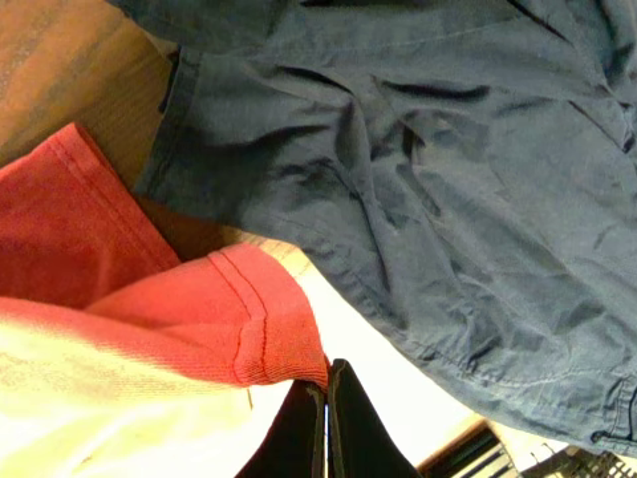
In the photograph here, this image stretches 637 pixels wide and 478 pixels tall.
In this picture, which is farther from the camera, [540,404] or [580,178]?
[540,404]

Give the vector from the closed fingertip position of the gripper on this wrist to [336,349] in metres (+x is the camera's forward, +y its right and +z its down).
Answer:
(0.232, 0.013, 0.050)

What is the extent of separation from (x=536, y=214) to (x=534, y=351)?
0.116m

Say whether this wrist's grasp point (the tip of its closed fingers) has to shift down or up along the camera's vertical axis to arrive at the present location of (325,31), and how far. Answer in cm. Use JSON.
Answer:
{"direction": "up", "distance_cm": 11.5}

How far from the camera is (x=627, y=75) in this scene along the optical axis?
23.2 cm

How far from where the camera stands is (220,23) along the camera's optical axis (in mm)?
166

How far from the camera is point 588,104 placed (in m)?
0.209

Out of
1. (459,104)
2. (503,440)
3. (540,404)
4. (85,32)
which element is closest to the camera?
(459,104)

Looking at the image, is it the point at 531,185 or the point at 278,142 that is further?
the point at 278,142

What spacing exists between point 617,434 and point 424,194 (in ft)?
0.901

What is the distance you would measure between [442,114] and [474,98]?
19 mm

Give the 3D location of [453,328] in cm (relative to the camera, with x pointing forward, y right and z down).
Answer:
(29.5, 9.3, 6.2)

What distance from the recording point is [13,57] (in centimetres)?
23.6

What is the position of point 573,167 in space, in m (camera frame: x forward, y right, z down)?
(0.216, 0.130, -0.036)

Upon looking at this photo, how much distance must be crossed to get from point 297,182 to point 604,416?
31.4 cm

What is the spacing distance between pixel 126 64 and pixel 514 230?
25.2 centimetres

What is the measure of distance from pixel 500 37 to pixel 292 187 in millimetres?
131

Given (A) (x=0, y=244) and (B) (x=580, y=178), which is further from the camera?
(A) (x=0, y=244)

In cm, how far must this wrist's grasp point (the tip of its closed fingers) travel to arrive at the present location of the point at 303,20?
13.6

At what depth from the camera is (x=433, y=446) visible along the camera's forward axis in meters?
0.372

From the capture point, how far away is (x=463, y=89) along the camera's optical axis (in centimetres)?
19.8

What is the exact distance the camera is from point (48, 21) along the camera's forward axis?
0.235 metres

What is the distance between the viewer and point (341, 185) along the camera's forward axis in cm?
26.8

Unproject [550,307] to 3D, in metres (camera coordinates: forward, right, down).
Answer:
(0.286, 0.155, 0.046)

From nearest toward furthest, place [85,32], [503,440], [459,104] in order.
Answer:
[459,104] < [85,32] < [503,440]

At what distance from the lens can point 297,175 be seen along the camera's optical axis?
10.24 inches

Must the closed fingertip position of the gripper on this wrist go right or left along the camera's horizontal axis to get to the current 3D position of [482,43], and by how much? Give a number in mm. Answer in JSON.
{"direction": "right", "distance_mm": 69}
